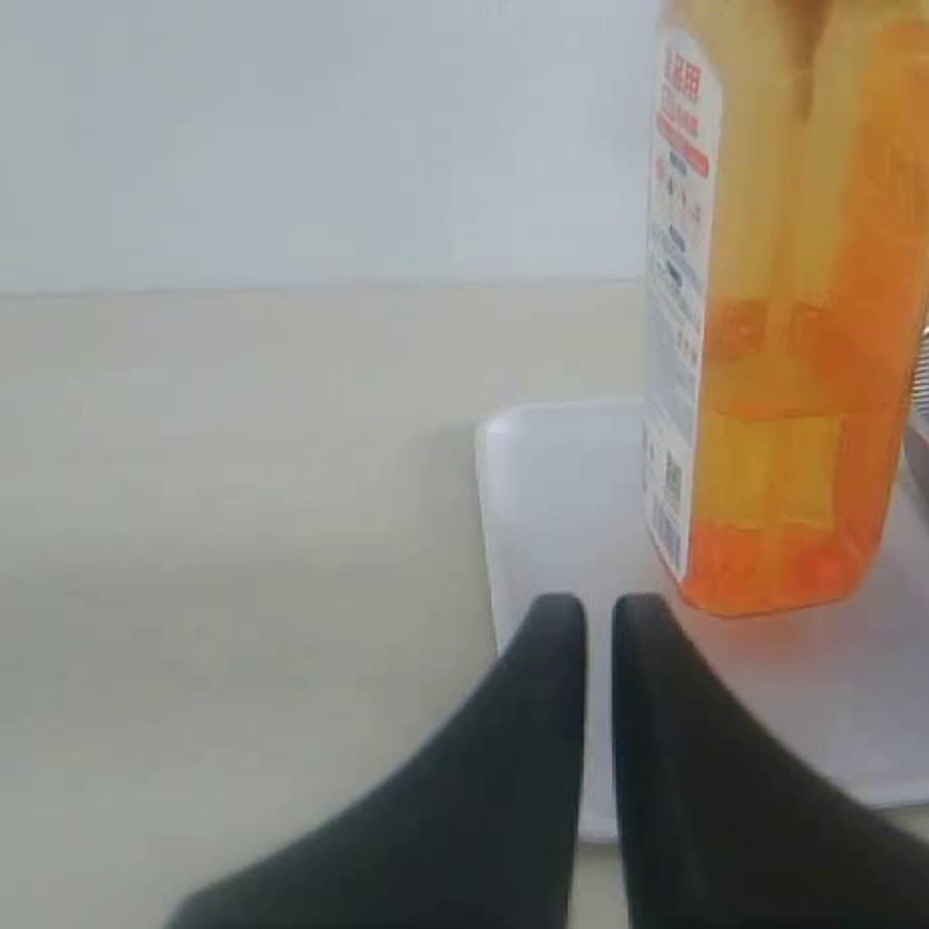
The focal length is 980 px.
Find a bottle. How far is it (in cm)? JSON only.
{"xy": [809, 115], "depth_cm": 27.7}
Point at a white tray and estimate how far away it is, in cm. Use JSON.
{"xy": [903, 693], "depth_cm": 37.2}
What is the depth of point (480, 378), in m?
0.572
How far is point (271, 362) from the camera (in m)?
0.581
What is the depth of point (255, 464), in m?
0.492
